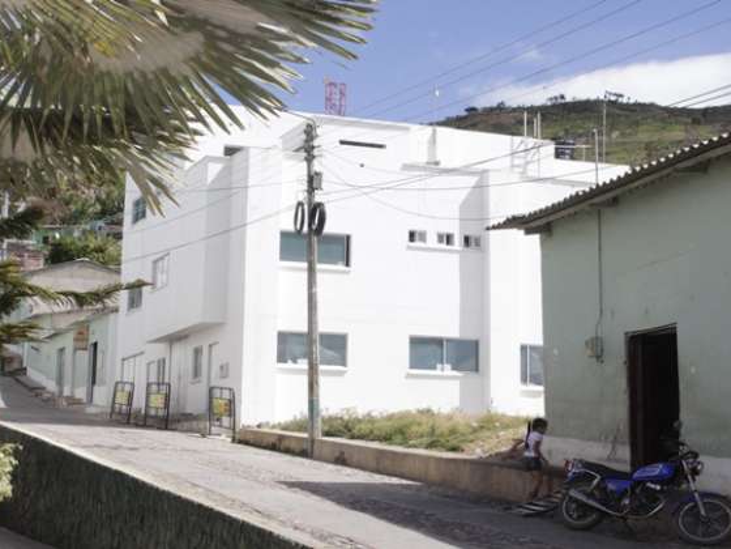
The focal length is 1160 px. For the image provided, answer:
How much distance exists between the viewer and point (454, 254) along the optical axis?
33.9 metres

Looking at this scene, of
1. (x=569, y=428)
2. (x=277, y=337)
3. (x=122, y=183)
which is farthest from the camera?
(x=277, y=337)

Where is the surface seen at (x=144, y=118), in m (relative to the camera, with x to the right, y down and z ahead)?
(-1.18, -0.83, 6.16)

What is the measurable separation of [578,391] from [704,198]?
4032 millimetres

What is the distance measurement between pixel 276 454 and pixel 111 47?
807 inches

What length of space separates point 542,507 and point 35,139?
9.84 metres

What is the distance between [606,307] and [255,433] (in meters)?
13.5

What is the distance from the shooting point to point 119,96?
6213 mm

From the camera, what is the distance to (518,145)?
133 ft

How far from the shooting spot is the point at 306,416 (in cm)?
3069

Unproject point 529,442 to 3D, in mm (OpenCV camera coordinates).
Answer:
(2339, 2397, 16671)

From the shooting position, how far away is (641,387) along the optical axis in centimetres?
1653

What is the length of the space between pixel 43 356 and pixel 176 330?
20.6m

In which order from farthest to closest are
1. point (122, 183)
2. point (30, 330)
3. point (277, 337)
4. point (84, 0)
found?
point (277, 337), point (30, 330), point (122, 183), point (84, 0)

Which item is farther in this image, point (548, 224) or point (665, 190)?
point (548, 224)

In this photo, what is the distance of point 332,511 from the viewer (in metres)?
14.4

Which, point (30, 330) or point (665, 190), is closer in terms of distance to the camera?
point (30, 330)

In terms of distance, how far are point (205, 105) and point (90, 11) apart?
95 cm

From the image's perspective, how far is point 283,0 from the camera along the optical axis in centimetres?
572

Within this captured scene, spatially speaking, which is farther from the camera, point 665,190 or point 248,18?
point 665,190

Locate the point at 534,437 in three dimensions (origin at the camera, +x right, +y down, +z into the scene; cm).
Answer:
(242, 233, 1674)

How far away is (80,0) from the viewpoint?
16.9ft

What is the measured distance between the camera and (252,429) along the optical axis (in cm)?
2919
